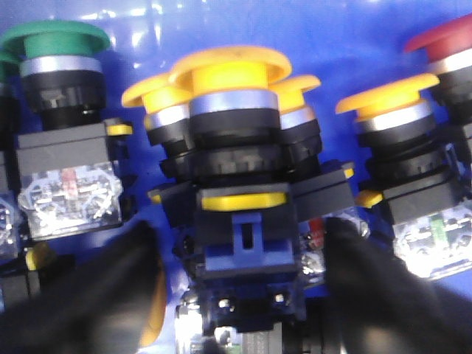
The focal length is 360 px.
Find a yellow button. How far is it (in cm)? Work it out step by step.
Pixel: (290, 88)
Opposite edges: (292, 77), (302, 106)
Size in pixels = sqrt((302 - 292)^2 + (106 - 77)^2) = 31 px
True size: about 1.2 cm
Depth = focal length * true size / size in pixels = 360 * 1.2 / 31 = 13.9 cm
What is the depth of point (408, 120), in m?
0.135
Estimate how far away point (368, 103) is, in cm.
13.5
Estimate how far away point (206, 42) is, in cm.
16.4
